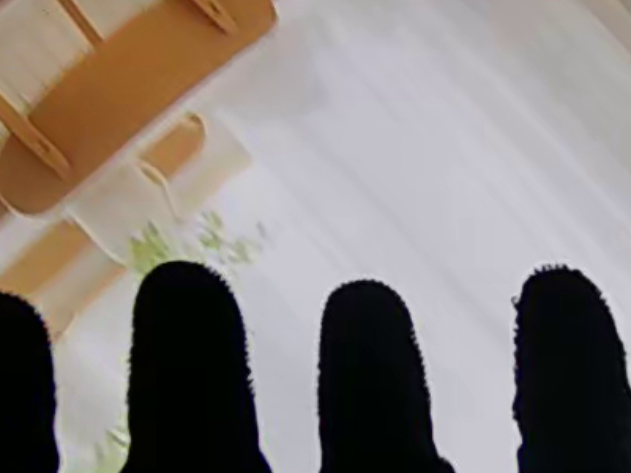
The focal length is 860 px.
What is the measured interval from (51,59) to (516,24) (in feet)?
0.851

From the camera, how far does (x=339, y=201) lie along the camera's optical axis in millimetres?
471

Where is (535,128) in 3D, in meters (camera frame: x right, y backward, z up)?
(0.126, -0.477, 0.061)

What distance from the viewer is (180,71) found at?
0.485m

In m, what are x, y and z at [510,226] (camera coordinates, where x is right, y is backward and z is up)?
(0.109, -0.467, 0.006)

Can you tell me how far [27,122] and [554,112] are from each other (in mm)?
288

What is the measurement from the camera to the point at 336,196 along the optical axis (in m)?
0.471

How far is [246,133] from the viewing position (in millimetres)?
479

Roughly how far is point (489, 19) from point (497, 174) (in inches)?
3.64

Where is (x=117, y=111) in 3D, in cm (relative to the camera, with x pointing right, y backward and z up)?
(-10.3, -48.3, 6.7)

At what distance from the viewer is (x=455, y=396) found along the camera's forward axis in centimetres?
45.1

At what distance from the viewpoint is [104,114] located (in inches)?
19.02

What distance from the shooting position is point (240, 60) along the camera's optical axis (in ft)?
1.592

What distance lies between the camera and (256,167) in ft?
1.558

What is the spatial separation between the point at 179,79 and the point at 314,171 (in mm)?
89

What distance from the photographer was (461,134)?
1.564 ft

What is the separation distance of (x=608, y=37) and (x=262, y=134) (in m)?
0.208
